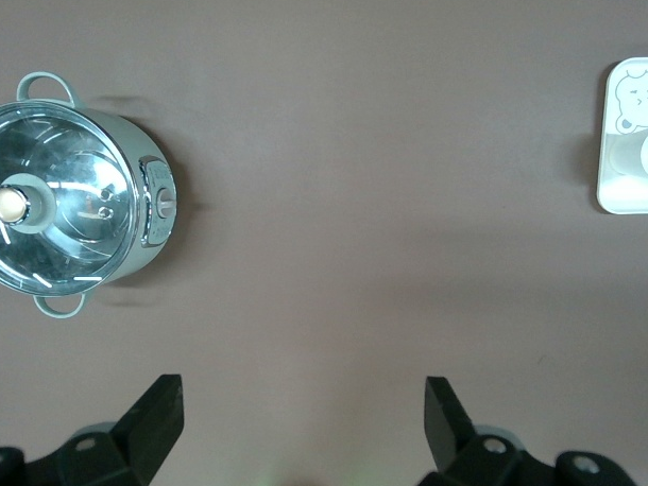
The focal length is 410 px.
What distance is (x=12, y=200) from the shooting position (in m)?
0.454

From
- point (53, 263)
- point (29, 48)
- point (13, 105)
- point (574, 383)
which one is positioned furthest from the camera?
point (574, 383)

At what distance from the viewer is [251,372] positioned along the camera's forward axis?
2.222 ft

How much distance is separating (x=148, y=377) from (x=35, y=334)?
0.198 m

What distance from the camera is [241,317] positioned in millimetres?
663

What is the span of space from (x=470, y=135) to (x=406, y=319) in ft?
0.979

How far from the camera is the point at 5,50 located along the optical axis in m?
0.612

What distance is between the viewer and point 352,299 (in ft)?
2.134

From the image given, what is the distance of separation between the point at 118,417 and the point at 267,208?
17.43 inches

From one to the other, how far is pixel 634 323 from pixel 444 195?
0.367m

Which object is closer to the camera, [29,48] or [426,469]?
[29,48]

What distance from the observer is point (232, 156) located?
0.623 m

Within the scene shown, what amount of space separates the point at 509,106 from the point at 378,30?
22.0 centimetres

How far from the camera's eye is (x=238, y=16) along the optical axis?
59.2 cm

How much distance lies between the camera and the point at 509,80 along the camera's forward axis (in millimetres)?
590

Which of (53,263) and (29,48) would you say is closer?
(53,263)

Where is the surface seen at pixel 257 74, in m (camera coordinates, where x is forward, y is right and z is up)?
(0.603, -0.097, 0.247)

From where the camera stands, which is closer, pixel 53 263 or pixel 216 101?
pixel 53 263

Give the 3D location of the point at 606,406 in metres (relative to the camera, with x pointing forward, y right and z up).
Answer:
(0.660, 0.461, -0.268)

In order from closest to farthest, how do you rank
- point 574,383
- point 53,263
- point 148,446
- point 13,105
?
point 148,446 → point 13,105 → point 53,263 → point 574,383

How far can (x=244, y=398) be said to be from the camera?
685 mm

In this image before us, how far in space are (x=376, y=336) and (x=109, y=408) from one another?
0.467m

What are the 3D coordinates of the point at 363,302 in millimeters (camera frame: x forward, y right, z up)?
(651, 63, -95)
